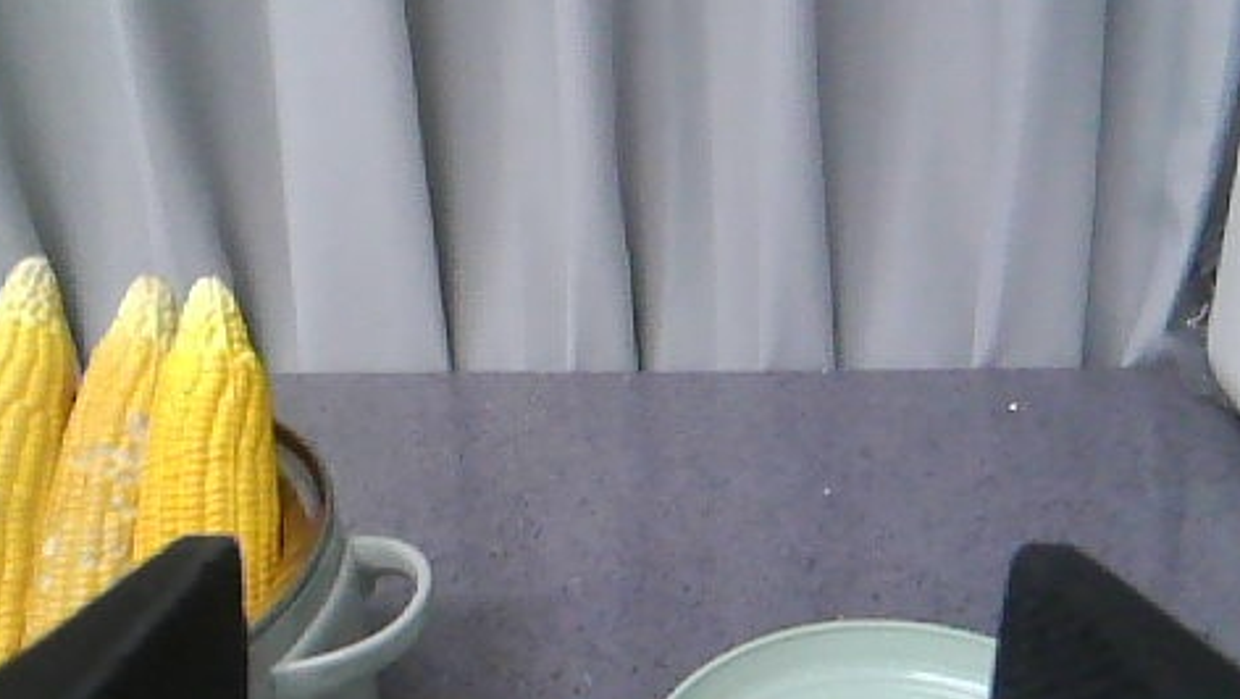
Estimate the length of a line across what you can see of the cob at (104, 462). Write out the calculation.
Real size ≈ 3.0 cm
Opposite edges: (60, 454), (140, 469)
Size in the image = √((140 - 60)² + (469 - 454)²) = 81 px
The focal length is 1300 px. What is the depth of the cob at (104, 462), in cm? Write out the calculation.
Depth = focal length × real size / size in the image = 1300 × 3.0 / 81 = 48.1 cm
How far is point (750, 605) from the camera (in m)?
0.624
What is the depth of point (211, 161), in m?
0.831
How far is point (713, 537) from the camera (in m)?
0.681
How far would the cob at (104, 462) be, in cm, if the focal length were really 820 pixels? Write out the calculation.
Depth = focal length × real size / size in the image = 820 × 3.0 / 81 = 30.4 cm
